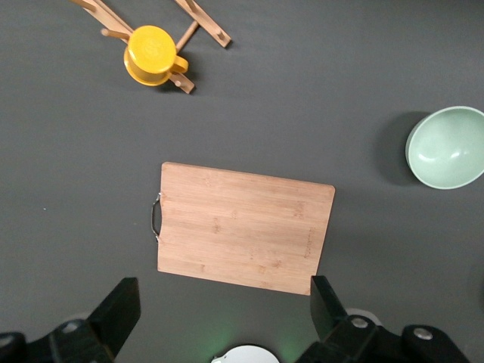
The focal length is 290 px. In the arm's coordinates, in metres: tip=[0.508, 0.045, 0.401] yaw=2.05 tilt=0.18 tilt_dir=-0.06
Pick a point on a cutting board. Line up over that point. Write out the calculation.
Cutting board: pixel (242, 228)
Where the gripper would land: (259, 165)
Error right in the image ≈ -0.033 m
Error up in the image ≈ -0.124 m
Image right, in the arm's axes = (cos(yaw), sin(yaw)) = (cos(2.05), sin(2.05)) = (-0.461, 0.887)
Image up, in the arm's axes = (-sin(yaw), cos(yaw)) = (-0.887, -0.461)
Move = error right × image right + error up × image up = -0.033 × (-0.461, 0.887) + (-0.124) × (-0.887, -0.461) = (0.125, 0.028) m
Target = tip + move = (0.508, 0.045) + (0.125, 0.028) = (0.633, 0.073) m
Distance to move = √(0.125² + 0.028²) = 0.128 m
Already lined up (within 0.02 m)? 0.128 ≥ 0.02, so no
